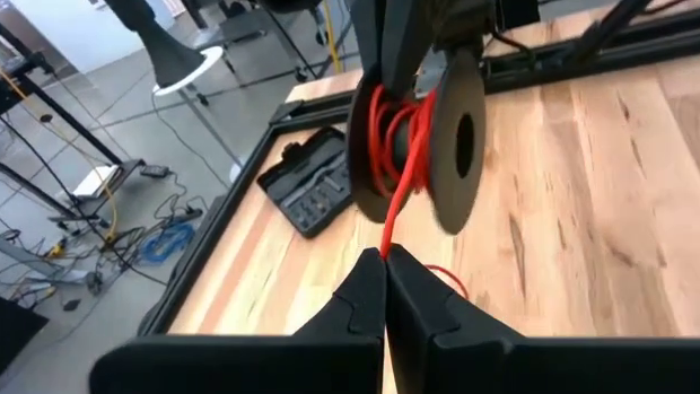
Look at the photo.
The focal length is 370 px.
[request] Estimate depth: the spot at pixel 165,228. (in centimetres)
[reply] Estimated at 210.1 cm.
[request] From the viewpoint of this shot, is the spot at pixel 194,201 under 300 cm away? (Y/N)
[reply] Y.
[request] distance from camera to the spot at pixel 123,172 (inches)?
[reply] The spot at pixel 123,172 sits about 101.3 in away.
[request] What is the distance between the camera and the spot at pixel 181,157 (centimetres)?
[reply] About 270.4 cm.
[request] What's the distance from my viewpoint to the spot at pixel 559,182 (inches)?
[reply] Around 15.4 in.
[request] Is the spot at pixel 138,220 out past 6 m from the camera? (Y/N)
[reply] N.
